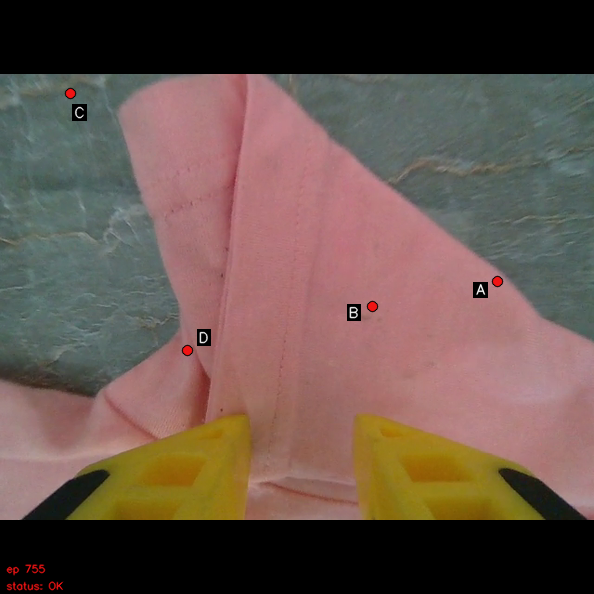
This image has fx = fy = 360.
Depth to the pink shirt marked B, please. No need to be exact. 98 mm.
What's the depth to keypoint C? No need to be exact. 96 mm.
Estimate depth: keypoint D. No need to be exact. 99 mm.
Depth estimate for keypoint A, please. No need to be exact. 100 mm.
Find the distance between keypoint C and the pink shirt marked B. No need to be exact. 98 mm.
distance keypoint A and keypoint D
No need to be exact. 88 mm.
